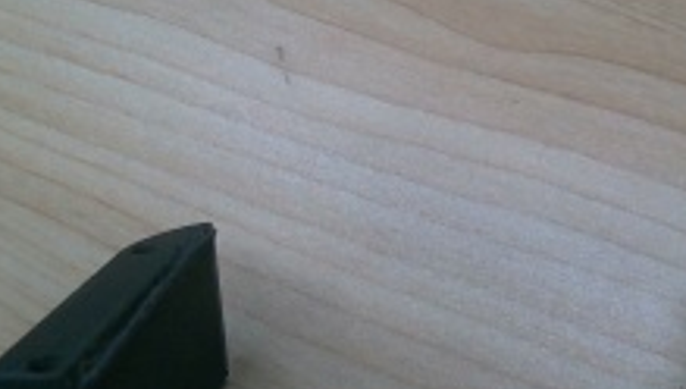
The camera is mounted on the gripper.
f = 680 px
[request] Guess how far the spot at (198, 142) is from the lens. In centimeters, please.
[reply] 15.3 centimeters
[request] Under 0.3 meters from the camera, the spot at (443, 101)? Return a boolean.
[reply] True
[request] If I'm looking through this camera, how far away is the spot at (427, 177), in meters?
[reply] 0.143 meters
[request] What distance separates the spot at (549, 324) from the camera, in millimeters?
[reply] 127 millimeters
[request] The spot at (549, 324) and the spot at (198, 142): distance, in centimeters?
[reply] 8.3 centimeters
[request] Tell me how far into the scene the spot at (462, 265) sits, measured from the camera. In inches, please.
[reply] 5.3 inches
